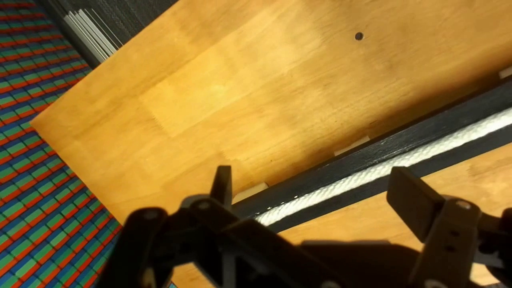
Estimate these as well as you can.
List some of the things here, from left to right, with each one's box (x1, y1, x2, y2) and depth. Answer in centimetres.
1. black wooden beam: [232, 79, 512, 232], 30.8 cm
2. small wooden block: [232, 182, 268, 204], 47.2 cm
3. white rope: [256, 108, 512, 225], 31.8 cm

